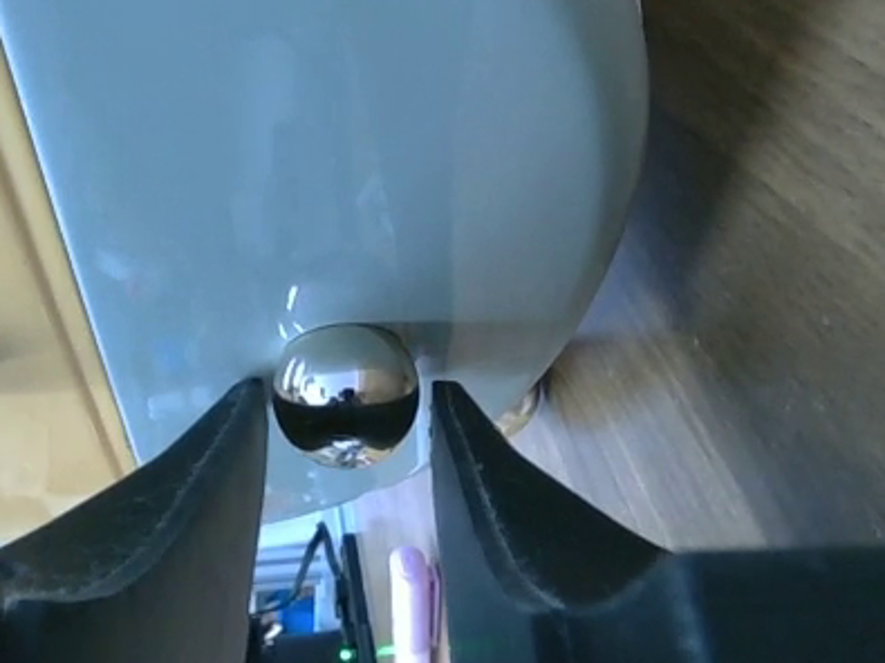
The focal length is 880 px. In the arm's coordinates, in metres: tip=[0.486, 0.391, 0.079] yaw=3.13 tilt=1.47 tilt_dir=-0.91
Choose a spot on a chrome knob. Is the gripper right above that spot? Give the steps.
Chrome knob: at (348, 390)
Going straight down, the gripper lands at: (346, 398)
Gap right in the image ≈ 0.019 m
Gap up in the image ≈ 0.003 m
Image right, in the arm's axes = (cos(yaw), sin(yaw)) = (cos(3.13), sin(3.13)) = (-1.000, 0.012)
Image up, in the arm's axes = (-sin(yaw), cos(yaw)) = (-0.012, -1.000)
Move = gap right × image right + gap up × image up = 0.019 × (-1.000, 0.012) + 0.003 × (-0.012, -1.000) = (-0.019, -0.003) m
New position = tip + move = (0.486, 0.391) + (-0.019, -0.003) = (0.467, 0.388) m
Distance to move = √((-0.019)² + (-0.003)²) = 0.019 m
Lined up (within 0.02 m)? 0.019 < 0.02, so yes
